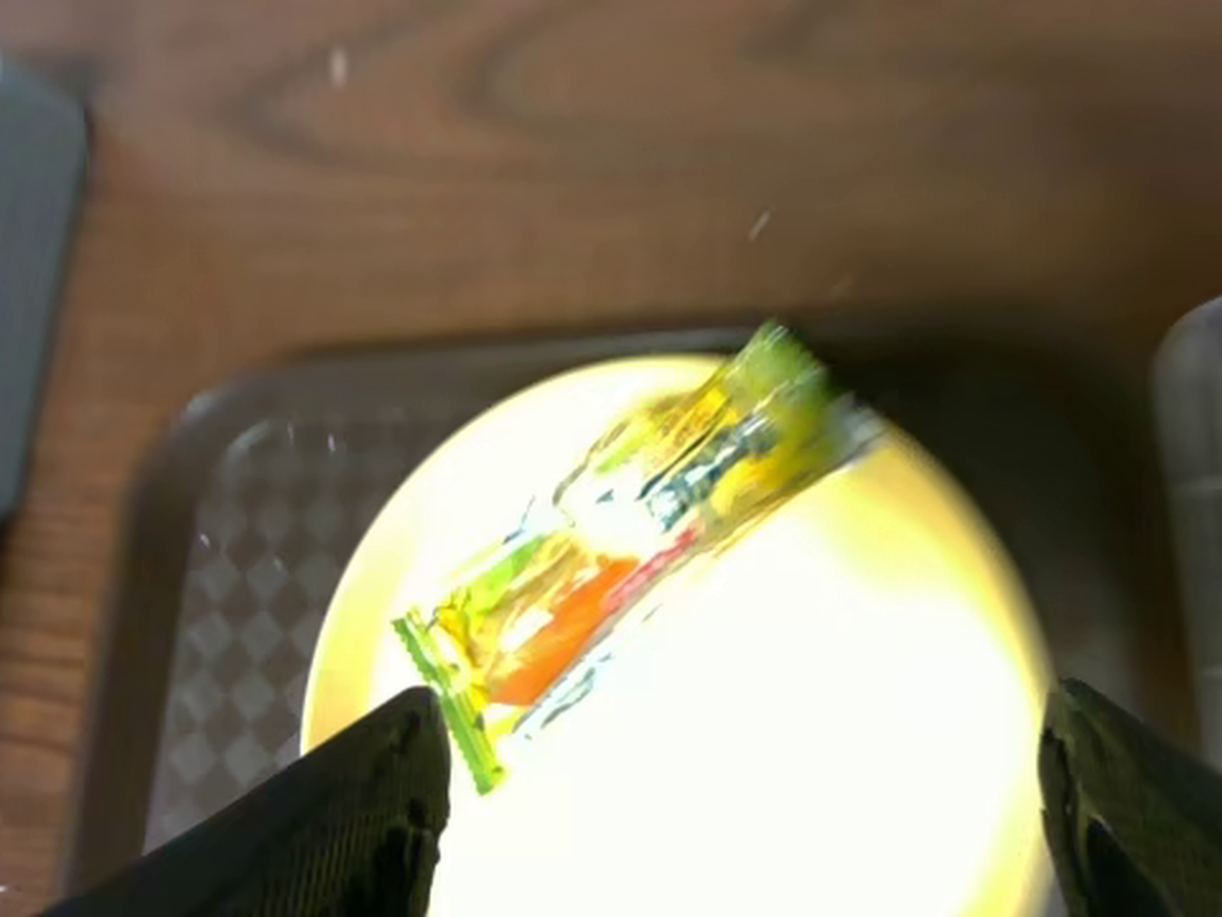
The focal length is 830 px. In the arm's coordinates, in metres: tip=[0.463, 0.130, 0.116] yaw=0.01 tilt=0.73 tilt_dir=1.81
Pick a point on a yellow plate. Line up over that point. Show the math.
Yellow plate: pixel (782, 773)
Going straight down, the gripper lands at: (822, 721)
Offset right in the picture ≈ -0.010 m
Offset up in the picture ≈ -0.013 m
Picture right, in the arm's axes = (cos(yaw), sin(yaw)) = (cos(0.01), sin(0.01)) = (1.000, 0.010)
Picture up, in the arm's axes = (-sin(yaw), cos(yaw)) = (-0.010, 1.000)
Move = offset right × picture right + offset up × picture up = -0.010 × (1.000, 0.010) + (-0.013) × (-0.010, 1.000) = (-0.010, -0.013) m
Target = tip + move = (0.463, 0.130) + (-0.010, -0.013) = (0.453, 0.117) m
Distance to move = √((-0.010)² + (-0.013)²) = 0.016 m
Lined up before moving (within 0.02 m)? 0.016 < 0.02, so yes
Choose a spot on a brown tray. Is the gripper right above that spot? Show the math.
Brown tray: pixel (291, 449)
Going straight down, the gripper lands at: (822, 721)
Offset right in the picture ≈ -0.165 m
Offset up in the picture ≈ 0.080 m
Picture right, in the arm's axes = (cos(yaw), sin(yaw)) = (cos(0.01), sin(0.01)) = (1.000, 0.010)
Picture up, in the arm's axes = (-sin(yaw), cos(yaw)) = (-0.010, 1.000)
Move = offset right × picture right + offset up × picture up = -0.165 × (1.000, 0.010) + 0.080 × (-0.010, 1.000) = (-0.166, 0.078) m
Target = tip + move = (0.463, 0.130) + (-0.166, 0.078) = (0.297, 0.208) m
Distance to move = √((-0.166)² + 0.078²) = 0.183 m
Lined up (within 0.02 m)? 0.183 ≥ 0.02, so no
